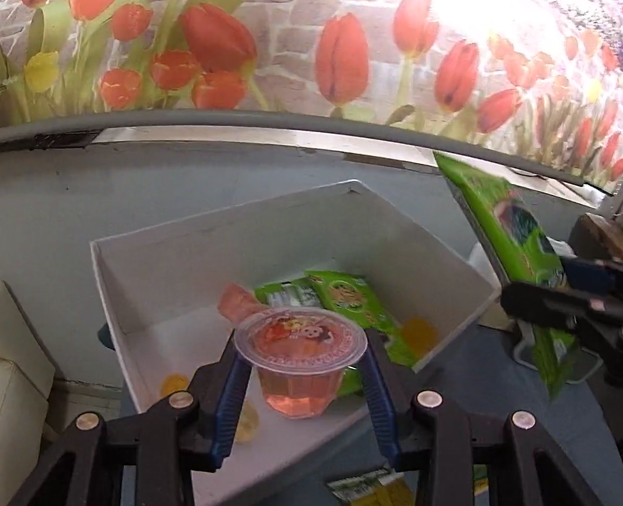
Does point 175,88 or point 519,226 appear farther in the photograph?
point 175,88

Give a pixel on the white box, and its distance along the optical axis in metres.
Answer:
(153, 253), 0.254 metres

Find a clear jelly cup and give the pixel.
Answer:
[301,364]

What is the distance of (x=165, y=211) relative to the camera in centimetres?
41.7

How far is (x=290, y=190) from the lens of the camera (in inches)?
17.05

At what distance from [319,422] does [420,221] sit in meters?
0.350

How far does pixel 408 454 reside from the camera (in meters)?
0.065

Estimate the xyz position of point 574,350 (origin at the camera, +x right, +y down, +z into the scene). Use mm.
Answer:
(138, 51, 124)

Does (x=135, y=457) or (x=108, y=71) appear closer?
(x=135, y=457)

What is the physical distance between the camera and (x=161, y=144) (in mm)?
359

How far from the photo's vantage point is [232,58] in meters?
0.274

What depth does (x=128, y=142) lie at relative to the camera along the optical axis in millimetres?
347

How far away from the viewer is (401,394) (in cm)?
8.2

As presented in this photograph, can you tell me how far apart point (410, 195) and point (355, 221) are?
5.16 inches

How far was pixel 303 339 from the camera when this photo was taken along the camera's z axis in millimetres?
108

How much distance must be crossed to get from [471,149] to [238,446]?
0.438 m

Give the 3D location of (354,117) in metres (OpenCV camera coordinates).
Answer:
(0.048, -0.150, 0.337)

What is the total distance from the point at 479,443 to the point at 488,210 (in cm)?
12.7

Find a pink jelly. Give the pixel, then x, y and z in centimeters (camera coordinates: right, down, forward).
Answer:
[235, 301], at (-7.5, 4.7, 31.2)

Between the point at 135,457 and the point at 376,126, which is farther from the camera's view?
the point at 376,126
